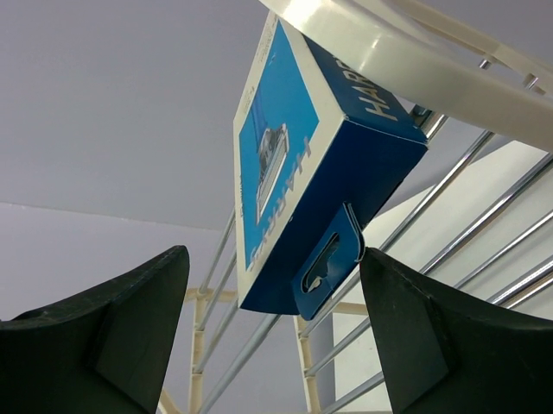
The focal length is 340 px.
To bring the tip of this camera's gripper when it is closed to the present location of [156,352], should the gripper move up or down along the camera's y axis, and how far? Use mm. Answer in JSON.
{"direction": "down", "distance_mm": 29}

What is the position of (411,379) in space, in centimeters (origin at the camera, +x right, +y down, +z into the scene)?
(3.7, 4.7, 9.0)

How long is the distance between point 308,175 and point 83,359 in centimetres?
8.9

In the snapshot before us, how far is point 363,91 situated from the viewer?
0.132m

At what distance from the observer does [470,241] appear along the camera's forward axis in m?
0.486

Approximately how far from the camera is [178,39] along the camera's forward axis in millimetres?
363

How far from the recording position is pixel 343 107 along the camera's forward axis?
0.116m

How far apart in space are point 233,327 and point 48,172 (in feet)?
1.571

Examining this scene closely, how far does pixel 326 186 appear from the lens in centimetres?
12.7

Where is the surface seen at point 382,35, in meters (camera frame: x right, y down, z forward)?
(0.037, -0.059, 0.118)

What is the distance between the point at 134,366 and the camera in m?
0.094

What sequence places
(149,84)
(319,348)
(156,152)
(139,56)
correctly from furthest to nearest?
(319,348), (156,152), (149,84), (139,56)

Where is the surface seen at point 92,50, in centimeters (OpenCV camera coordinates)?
(-20.7, -17.6, 38.1)

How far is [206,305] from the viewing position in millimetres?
496

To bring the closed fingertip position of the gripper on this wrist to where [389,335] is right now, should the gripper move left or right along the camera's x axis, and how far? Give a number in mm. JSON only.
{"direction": "right", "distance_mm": 39}

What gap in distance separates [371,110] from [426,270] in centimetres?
49.6

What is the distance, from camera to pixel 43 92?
0.440 metres

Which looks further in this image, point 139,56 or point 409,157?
point 139,56

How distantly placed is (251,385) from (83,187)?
1.733 ft

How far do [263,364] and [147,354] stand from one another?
711 millimetres

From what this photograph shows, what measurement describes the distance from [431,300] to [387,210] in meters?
0.627

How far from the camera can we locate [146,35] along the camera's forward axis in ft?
1.190

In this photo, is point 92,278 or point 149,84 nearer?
point 149,84

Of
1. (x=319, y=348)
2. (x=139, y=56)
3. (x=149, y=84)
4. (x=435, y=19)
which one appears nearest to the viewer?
(x=435, y=19)

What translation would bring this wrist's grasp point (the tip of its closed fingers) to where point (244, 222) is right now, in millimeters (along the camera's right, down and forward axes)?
(-15, -9, 49)

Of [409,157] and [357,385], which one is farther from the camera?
[357,385]

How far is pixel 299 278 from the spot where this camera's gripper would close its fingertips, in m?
0.021
